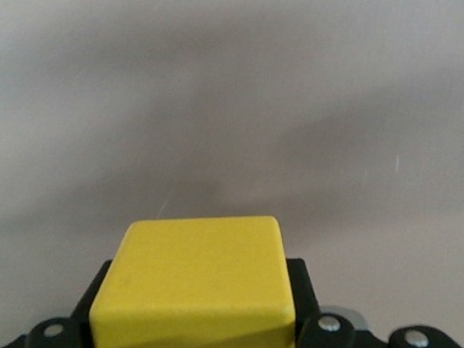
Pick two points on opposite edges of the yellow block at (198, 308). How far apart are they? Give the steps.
Actual size: about 5.1 cm
Endpoints: (92, 308), (293, 308)
Size in pixels = 293 - 92 = 201 px
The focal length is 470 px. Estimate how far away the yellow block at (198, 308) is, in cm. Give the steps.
Depth = focal length * actual size / size in pixels = 470 * 5.1 / 201 = 11.9 cm
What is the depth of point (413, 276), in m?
0.238
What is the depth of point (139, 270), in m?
0.136
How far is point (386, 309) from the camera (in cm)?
24.4
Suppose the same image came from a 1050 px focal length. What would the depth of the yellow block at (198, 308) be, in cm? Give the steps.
Depth = focal length * actual size / size in pixels = 1050 * 5.1 / 201 = 26.6 cm
